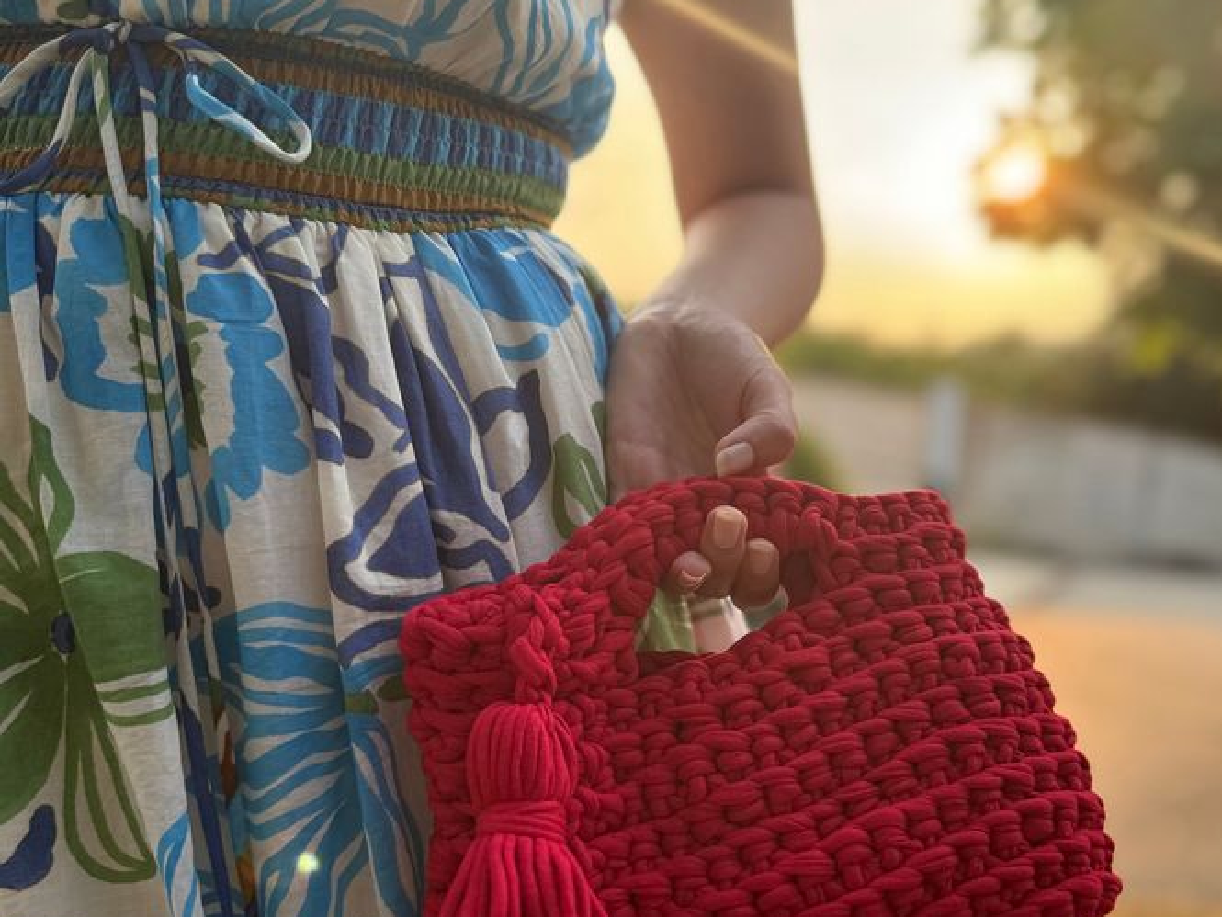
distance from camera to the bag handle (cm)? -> 82.5
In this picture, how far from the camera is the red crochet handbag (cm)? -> 79.4
